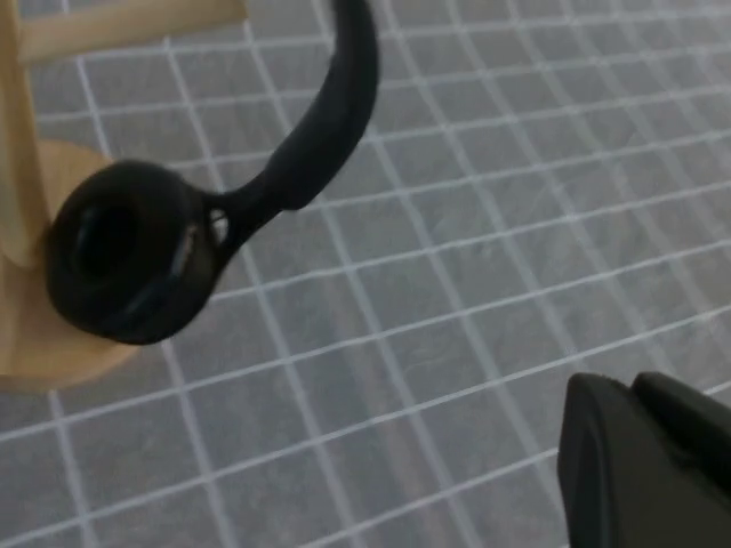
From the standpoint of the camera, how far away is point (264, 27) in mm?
353

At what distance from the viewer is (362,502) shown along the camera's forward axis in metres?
0.255

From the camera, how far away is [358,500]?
0.255m
